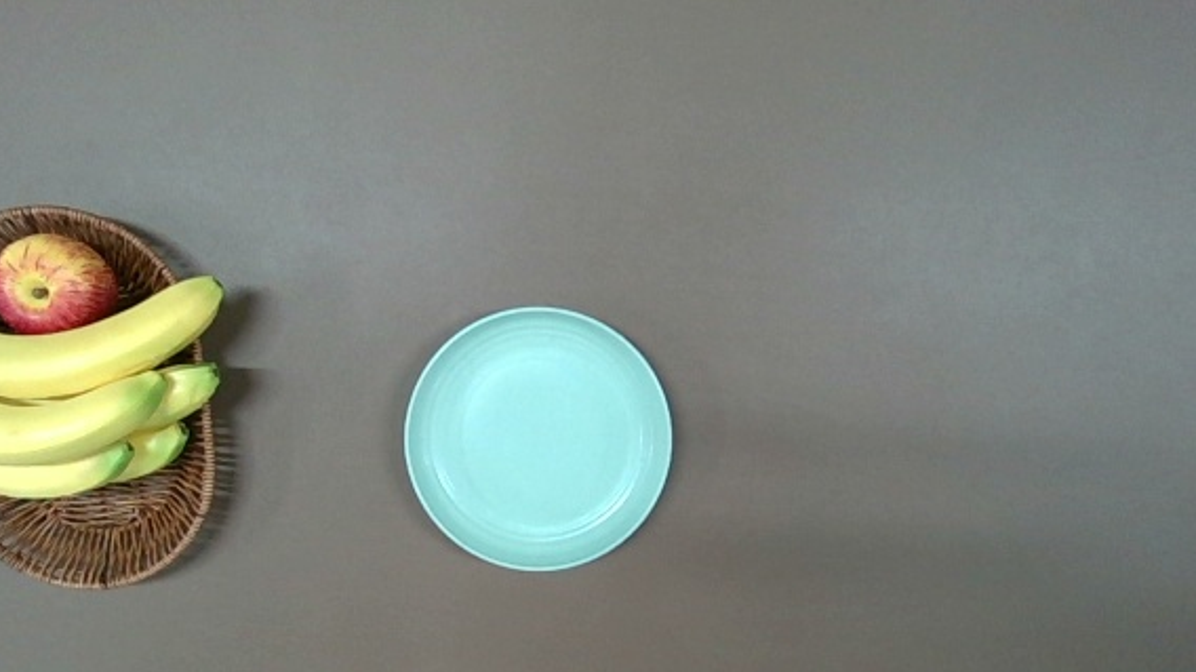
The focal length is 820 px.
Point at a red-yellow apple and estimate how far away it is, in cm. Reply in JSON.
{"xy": [53, 283], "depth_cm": 53.7}
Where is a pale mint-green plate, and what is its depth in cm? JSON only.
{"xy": [540, 426], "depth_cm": 62.7}
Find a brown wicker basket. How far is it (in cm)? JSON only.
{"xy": [108, 536], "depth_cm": 62.8}
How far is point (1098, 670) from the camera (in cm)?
66.8
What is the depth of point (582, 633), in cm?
65.7
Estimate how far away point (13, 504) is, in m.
0.616
